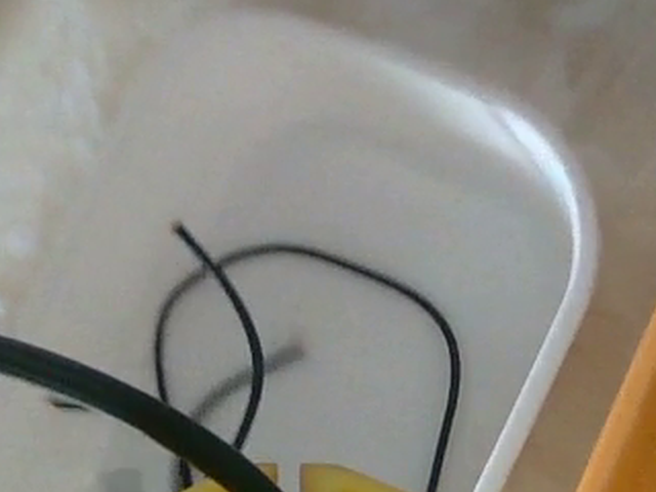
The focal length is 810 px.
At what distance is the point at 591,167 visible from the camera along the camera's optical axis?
276 millimetres

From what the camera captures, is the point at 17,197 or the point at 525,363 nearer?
the point at 525,363

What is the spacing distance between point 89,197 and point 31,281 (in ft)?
0.15

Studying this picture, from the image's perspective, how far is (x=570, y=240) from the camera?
0.868 feet

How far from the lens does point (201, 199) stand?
0.32m

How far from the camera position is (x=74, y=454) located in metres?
0.33

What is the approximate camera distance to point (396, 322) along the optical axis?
289mm

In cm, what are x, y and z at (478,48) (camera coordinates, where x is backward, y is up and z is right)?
(-29.7, 7.3, 5.5)

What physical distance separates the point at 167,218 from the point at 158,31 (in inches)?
3.44

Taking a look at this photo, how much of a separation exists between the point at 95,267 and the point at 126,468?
0.273 feet

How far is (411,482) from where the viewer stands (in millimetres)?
279

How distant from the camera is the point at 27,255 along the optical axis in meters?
0.36

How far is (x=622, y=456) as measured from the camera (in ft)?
0.66

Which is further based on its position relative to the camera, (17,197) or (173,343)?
(17,197)

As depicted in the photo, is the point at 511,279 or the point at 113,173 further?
the point at 113,173

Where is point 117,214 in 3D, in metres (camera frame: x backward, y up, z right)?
(-0.340, 0.014, -0.090)

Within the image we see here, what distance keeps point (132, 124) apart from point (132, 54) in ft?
0.11
